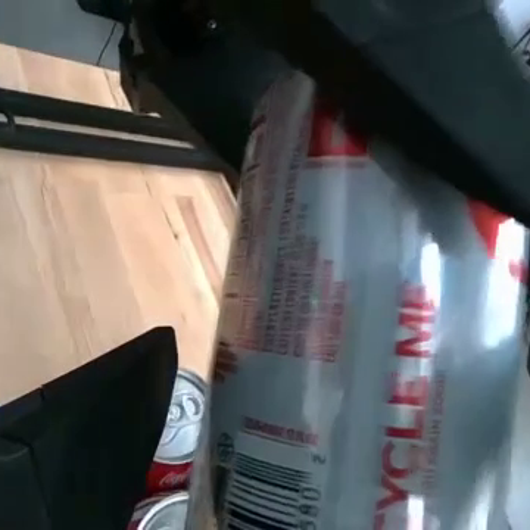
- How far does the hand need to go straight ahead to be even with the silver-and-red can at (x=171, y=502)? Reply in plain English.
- I'd say 3 in.
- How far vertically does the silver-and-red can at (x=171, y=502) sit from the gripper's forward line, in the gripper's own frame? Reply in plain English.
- Nudge it 5 in down.
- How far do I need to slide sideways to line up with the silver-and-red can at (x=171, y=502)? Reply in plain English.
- 3 in left.
